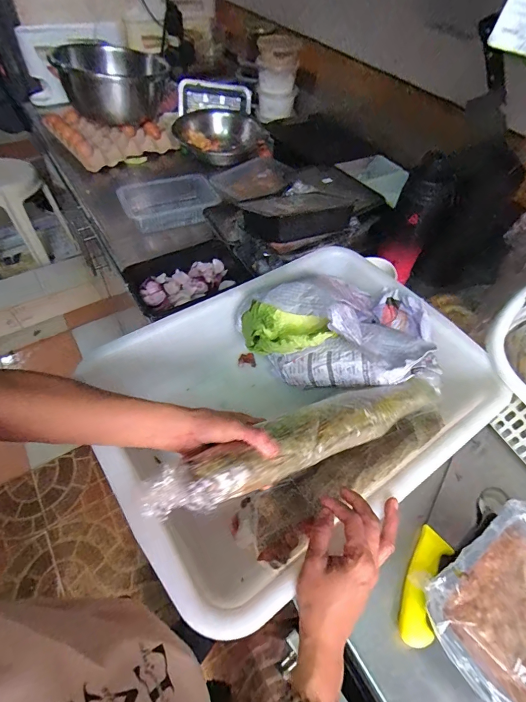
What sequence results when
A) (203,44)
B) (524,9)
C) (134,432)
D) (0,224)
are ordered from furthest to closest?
1. (0,224)
2. (203,44)
3. (134,432)
4. (524,9)

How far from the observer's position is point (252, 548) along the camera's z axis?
425 mm

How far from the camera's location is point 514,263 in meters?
0.649

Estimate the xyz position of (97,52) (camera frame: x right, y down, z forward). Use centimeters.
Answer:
(-43.7, -78.7, 97.4)

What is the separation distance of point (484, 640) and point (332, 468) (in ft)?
0.741

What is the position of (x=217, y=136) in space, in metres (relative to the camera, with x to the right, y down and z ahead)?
(-0.128, -0.600, 1.033)

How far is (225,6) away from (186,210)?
0.832 metres

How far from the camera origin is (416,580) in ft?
1.400

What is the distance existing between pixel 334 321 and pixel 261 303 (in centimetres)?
10.7

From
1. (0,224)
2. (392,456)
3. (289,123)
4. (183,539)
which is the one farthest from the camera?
(0,224)

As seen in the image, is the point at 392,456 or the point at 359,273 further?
the point at 359,273

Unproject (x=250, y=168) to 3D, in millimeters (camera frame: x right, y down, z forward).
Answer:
(-29, -437, 886)

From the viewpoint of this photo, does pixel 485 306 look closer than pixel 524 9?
No

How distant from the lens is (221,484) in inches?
14.05

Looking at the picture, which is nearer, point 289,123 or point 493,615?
point 493,615

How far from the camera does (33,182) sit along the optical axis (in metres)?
1.513

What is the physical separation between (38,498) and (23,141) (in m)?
1.925

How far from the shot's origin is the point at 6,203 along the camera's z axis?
156.4 centimetres

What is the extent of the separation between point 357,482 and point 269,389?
204mm

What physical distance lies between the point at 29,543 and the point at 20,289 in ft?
3.308

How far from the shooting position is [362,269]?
641 millimetres

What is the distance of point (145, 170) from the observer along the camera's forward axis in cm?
96.8

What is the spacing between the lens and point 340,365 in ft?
1.735
